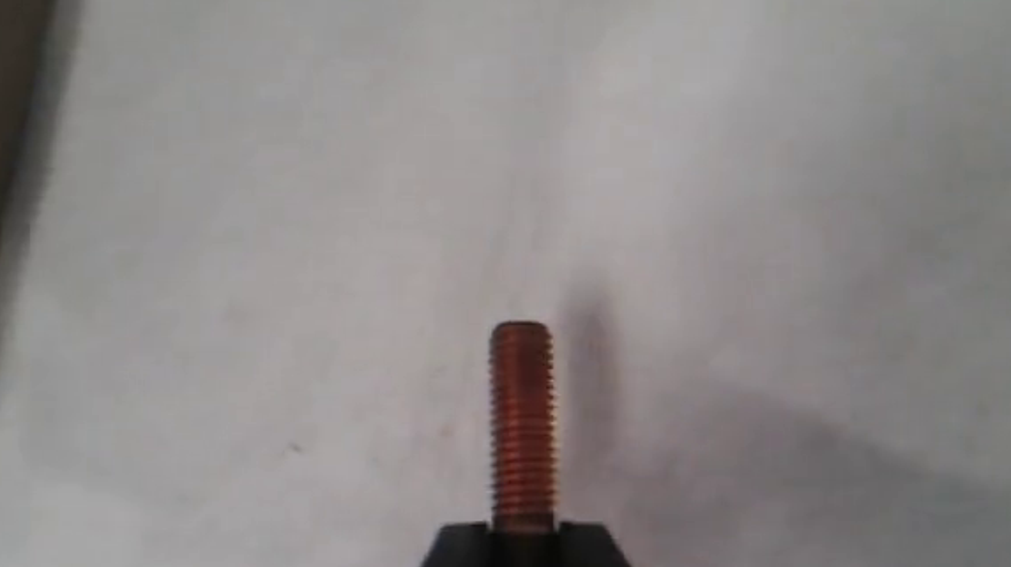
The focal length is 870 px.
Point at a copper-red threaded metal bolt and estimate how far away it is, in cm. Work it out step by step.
Location: (522, 423)
Endpoints: (522, 322), (525, 528)
Apparent size = sqrt((525 - 522)^2 + (528 - 322)^2) = 206 px
Real size: about 2.9 cm
Depth = focal length * real size / apparent size = 870 * 2.9 / 206 = 12.2 cm
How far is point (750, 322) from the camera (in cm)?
15.5
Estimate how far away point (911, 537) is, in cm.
15.1
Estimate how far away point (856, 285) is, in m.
0.150
